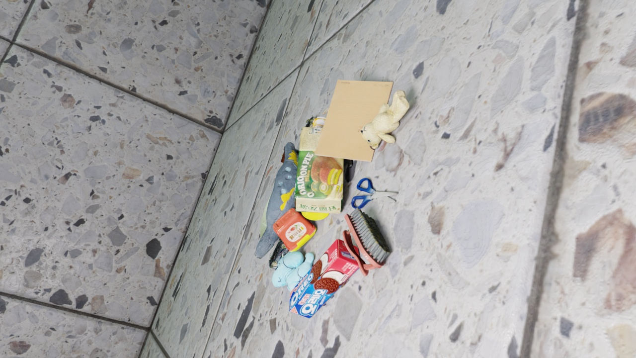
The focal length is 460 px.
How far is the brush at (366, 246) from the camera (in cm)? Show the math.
Edge pixels: (350, 213), (379, 268)
Physical span across the line of sight ≈ 11.9 cm
Span in the image = √((379 - 350)² + (268 - 213)²) = 62 px
Depth = focal length × physical span / span in the image = 460 × 11.9 / 62 = 88.3 cm
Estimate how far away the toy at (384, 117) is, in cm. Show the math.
Edge pixels: (408, 101), (368, 145)
Physical span across the line of sight ≈ 12.9 cm
Span in the image = √((408 - 368)² + (145 - 101)²) = 59 px
Depth = focal length × physical span / span in the image = 460 × 12.9 / 59 = 100.6 cm
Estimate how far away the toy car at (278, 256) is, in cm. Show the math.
Edge pixels: (284, 244), (269, 267)
Physical span across the line of sight ≈ 7.7 cm
Span in the image = √((284 - 269)² + (267 - 244)²) = 27 px
Depth = focal length × physical span / span in the image = 460 × 7.7 / 27 = 131.2 cm
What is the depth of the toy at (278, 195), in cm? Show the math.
Edge pixels: (294, 144), (260, 258)
Physical span across the line of sight ≈ 32.9 cm
Span in the image = √((294 - 260)² + (258 - 144)²) = 119 px
Depth = focal length × physical span / span in the image = 460 × 32.9 / 119 = 127.2 cm
